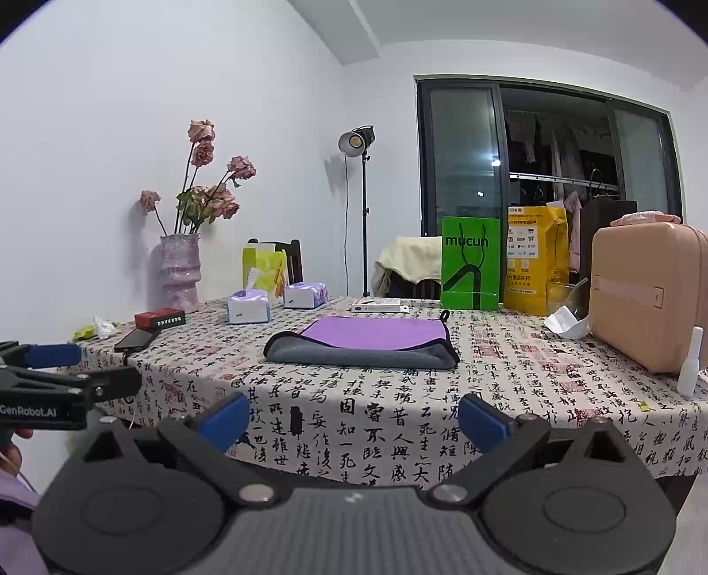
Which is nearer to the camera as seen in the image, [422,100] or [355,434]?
[355,434]

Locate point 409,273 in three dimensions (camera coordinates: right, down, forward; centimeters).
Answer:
(29.1, -24.6, 177.7)

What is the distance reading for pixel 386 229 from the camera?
7.652 ft

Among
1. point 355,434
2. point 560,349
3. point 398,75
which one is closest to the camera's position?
point 355,434

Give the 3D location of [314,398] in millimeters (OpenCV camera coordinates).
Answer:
(-50, 94, 379)

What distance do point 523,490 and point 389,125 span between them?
8.607 ft

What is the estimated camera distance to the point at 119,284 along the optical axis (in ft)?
2.46

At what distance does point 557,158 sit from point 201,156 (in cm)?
349.9

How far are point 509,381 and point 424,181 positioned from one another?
221.5cm

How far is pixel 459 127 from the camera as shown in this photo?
2146mm

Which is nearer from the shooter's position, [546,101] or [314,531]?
[314,531]

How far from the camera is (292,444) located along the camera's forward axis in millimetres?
398

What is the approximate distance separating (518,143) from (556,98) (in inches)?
39.39

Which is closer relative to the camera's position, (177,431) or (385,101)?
(177,431)

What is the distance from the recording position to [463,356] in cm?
50.8

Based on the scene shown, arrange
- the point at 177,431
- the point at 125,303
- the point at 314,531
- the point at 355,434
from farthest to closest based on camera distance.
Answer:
the point at 125,303 → the point at 355,434 → the point at 177,431 → the point at 314,531

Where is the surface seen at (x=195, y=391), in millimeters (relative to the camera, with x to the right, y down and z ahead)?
(-238, 108, 438)

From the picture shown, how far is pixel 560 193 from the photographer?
107.75 inches

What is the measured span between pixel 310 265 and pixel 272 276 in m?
0.91

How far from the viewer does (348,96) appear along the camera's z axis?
221.2cm

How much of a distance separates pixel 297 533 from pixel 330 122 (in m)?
2.46

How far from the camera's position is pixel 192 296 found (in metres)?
0.91

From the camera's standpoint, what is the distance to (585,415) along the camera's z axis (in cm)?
29.0
